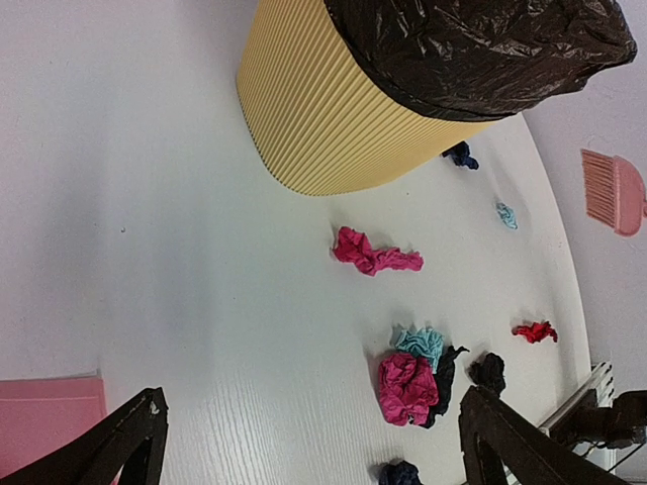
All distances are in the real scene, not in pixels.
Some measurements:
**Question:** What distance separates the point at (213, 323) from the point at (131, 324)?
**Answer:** 2.7 inches

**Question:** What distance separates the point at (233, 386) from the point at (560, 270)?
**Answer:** 23.7 inches

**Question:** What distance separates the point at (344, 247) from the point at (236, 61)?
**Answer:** 9.9 inches

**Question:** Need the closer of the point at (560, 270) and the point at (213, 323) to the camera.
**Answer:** The point at (213, 323)

